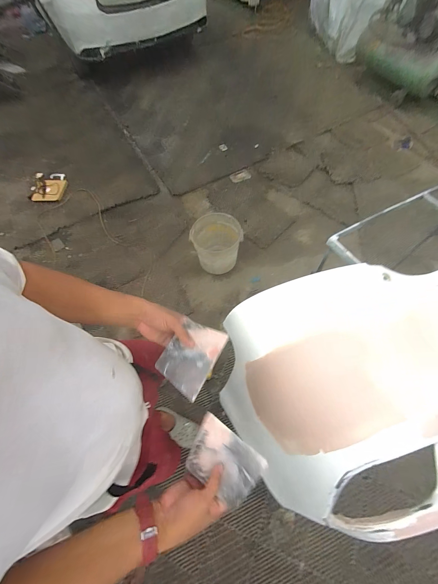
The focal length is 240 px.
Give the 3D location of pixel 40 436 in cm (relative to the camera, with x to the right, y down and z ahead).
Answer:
(-17.9, 14.4, 24.4)

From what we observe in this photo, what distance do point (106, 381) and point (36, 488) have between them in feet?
0.489

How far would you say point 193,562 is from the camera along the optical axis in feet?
3.516

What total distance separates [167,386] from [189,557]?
0.728 meters

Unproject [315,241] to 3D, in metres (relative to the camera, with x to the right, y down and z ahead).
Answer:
(0.749, -0.392, 1.888)

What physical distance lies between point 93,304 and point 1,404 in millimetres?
261

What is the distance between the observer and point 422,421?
0.430 meters

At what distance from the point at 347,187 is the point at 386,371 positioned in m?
2.014

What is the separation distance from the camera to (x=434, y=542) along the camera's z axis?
110.8 cm

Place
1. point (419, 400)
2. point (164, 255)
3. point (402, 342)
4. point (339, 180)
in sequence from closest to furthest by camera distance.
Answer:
point (419, 400) < point (402, 342) < point (164, 255) < point (339, 180)

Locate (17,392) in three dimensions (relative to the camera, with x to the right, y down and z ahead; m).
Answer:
(-0.191, 0.095, 0.231)

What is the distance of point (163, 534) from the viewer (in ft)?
1.198

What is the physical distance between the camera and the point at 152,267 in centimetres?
179.1

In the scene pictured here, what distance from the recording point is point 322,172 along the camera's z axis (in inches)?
82.37

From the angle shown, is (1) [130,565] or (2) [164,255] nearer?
(1) [130,565]

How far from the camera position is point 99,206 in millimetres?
2057

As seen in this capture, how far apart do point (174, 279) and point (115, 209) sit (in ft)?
2.852

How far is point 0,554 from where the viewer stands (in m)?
0.203

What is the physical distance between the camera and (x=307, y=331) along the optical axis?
1.939 feet

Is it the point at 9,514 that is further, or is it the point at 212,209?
the point at 212,209

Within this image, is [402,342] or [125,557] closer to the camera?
[125,557]

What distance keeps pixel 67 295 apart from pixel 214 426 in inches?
14.81

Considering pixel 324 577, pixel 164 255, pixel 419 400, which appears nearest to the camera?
pixel 419 400
